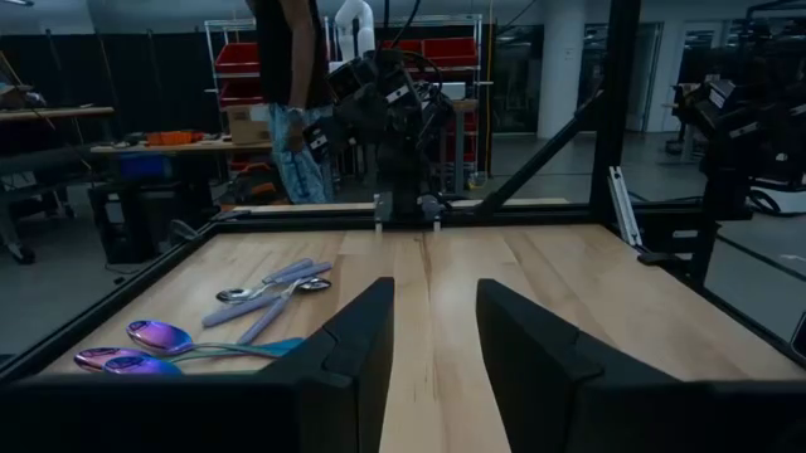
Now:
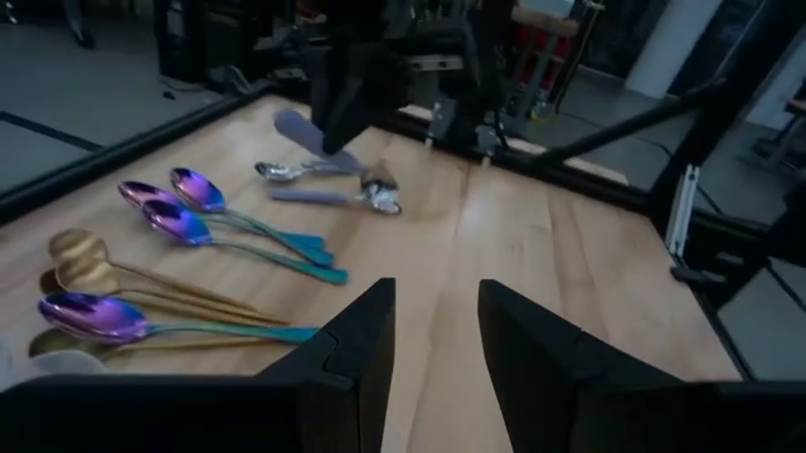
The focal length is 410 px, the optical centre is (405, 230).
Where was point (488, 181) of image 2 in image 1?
[445, 242]
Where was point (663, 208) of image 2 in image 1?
[607, 212]
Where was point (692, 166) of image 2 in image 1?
[613, 168]
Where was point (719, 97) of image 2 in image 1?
[606, 105]
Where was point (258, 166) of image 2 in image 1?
[220, 296]
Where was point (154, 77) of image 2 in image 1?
[103, 268]
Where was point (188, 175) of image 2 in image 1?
[146, 324]
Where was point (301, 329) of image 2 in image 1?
hidden
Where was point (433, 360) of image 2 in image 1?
[448, 416]
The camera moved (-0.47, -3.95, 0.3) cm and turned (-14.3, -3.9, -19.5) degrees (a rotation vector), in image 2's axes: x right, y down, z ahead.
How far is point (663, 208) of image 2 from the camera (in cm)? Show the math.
Match in image 1: (607, 212)
Lens distortion: small
With the camera's turn undone = (607, 212) rotated by (14.3, 3.9, 19.5) degrees = (659, 185)
Parallax in y = 185 - 208 = -23 px
Pixels from centre = 185 - 230 = -45 px
Depth = (focal length * move down - pixels from centre * move ahead) / parallax = (410 * (-3.95) - (-45) * 0.3) / (-23) = (-1619.5 - (-13.5)) / (-23) = -1606 / (-23) = 69.8 cm
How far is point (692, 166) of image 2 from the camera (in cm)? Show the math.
Match in image 1: (613, 168)
Lens distortion: small
With the camera's turn undone = (613, 168) rotated by (14.3, 3.9, 19.5) degrees = (689, 142)
Parallax in y = 142 - 166 = -24 px
Pixels from centre = 142 - 230 = -88 px
Depth = (focal length * move down - pixels from centre * move ahead) / parallax = (410 * (-3.95) - (-88) * 0.3) / (-24) = (-1619.5 - (-26.4)) / (-24) = -1593.1 / (-24) = 66.4 cm
